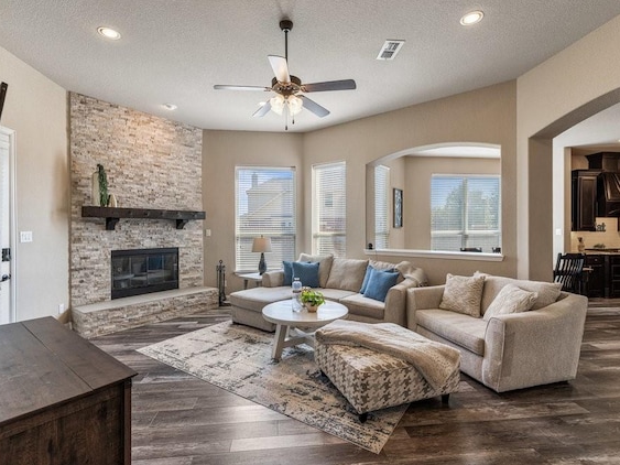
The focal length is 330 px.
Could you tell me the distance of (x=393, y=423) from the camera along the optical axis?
2357 millimetres

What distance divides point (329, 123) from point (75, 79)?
3.61 m

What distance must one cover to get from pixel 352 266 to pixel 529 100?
2.99 metres

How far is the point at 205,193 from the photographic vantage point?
5987mm

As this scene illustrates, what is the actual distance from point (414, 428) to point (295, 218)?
170 inches

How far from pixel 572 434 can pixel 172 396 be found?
2932 millimetres

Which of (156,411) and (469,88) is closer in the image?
(156,411)

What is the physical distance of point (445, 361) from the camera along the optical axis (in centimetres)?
252

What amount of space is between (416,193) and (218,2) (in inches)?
231

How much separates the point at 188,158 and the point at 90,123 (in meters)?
1.53

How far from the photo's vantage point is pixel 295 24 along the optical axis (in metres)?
2.88

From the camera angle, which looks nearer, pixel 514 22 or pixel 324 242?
pixel 514 22

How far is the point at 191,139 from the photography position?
582cm

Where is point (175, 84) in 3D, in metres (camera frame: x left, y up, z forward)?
(1.67, 1.84, 4.12)

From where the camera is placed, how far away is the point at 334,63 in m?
3.59

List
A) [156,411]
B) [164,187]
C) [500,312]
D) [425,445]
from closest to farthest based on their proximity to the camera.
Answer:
[425,445] < [156,411] < [500,312] < [164,187]

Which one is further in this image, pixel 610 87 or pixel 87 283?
pixel 87 283

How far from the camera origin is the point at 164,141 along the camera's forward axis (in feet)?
17.9

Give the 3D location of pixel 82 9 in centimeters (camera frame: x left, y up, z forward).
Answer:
(185, 181, 269)

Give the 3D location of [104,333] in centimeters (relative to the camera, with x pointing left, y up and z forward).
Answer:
(267, -130, 429)

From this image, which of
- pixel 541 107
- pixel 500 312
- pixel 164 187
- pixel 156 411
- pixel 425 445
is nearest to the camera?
pixel 425 445

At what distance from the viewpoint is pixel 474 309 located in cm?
356

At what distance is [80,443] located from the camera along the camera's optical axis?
40.8 inches
